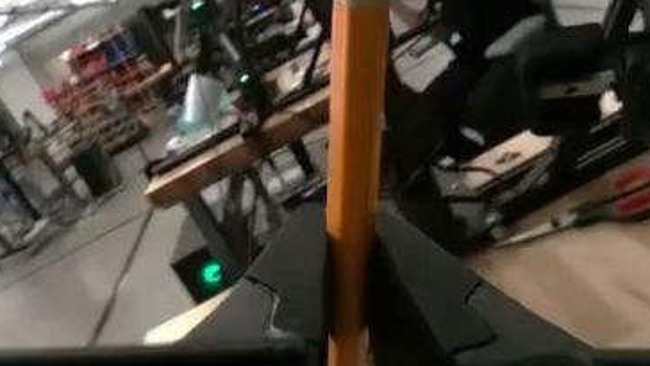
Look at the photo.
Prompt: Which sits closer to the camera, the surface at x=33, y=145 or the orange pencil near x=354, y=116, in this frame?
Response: the orange pencil near x=354, y=116

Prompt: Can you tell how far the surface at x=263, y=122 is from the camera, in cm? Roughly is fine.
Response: ~167 centimetres

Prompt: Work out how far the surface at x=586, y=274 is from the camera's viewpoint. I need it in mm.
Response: ~504 millimetres

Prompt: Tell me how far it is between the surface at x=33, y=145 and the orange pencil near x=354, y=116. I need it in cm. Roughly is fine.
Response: ~588 centimetres

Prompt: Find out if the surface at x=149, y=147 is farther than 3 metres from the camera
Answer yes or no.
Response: yes

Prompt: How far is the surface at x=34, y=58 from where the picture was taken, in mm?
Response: ~5030 millimetres

